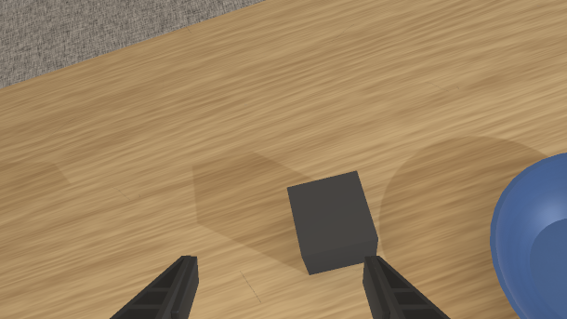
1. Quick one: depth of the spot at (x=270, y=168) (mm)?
316 mm
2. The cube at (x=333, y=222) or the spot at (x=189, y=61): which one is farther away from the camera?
The spot at (x=189, y=61)
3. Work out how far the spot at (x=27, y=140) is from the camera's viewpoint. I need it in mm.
366 mm
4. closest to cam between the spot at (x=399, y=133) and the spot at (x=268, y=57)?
The spot at (x=399, y=133)
